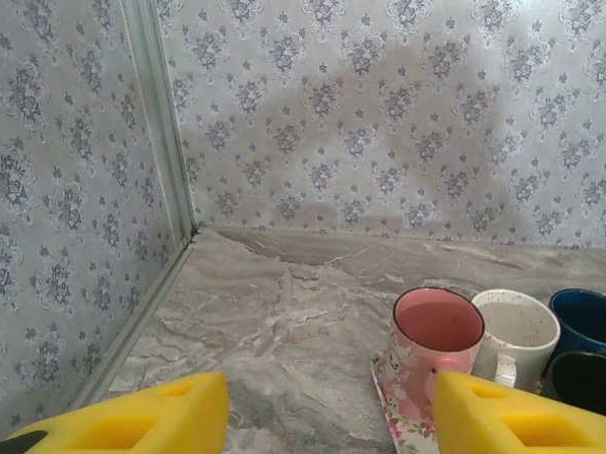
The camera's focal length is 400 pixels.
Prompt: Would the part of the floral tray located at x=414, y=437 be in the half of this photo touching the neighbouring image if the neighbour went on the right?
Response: yes

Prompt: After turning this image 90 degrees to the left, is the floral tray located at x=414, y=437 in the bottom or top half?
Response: top

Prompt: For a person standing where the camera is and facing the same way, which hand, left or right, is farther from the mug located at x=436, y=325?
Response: left

